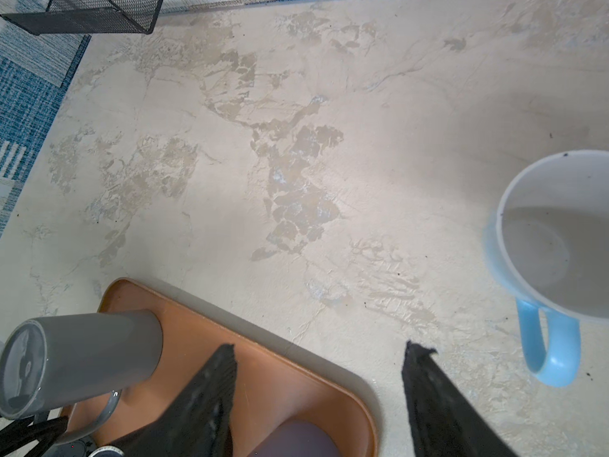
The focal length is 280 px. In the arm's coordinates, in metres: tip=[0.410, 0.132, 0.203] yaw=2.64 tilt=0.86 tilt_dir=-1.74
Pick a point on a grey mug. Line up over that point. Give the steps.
Grey mug: at (84, 355)
Going straight down, the gripper lands at: (388, 328)
Offset right in the image ≈ -0.273 m
Offset up in the image ≈ -0.021 m
Image right, in the arm's axes = (cos(yaw), sin(yaw)) = (cos(2.64), sin(2.64)) = (-0.877, 0.481)
Image up, in the arm's axes = (-sin(yaw), cos(yaw)) = (-0.481, -0.877)
Move = offset right × image right + offset up × image up = -0.273 × (-0.877, 0.481) + (-0.021) × (-0.481, -0.877) = (0.250, -0.113) m
Target = tip + move = (0.410, 0.132) + (0.250, -0.113) = (0.660, 0.019) m
Length of the move = √(0.250² + (-0.113)²) = 0.274 m
Lined up before moving (within 0.02 m)? 0.274 ≥ 0.02, so no
